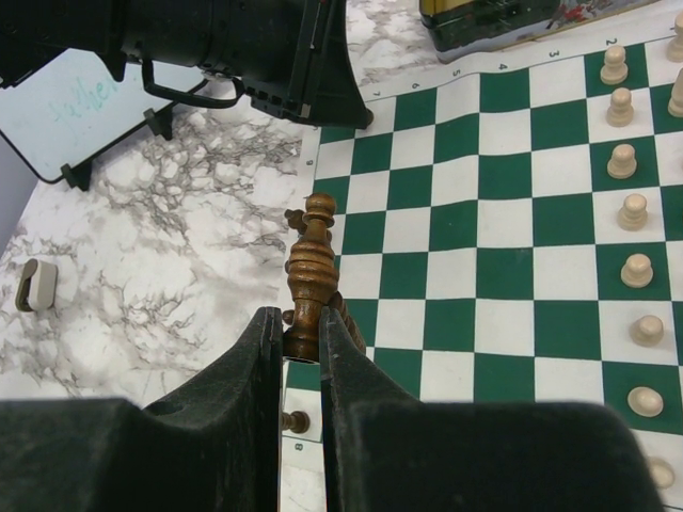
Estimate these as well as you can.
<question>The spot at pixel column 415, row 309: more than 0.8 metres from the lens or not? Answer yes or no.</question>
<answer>no</answer>
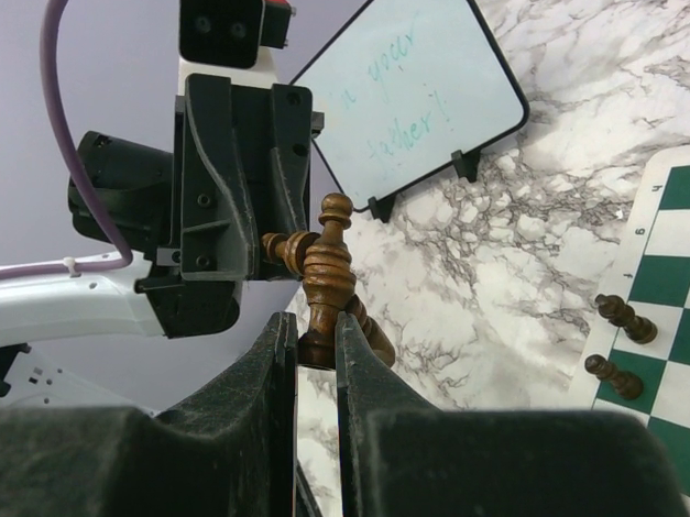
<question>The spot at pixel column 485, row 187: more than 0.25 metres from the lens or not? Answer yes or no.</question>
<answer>yes</answer>
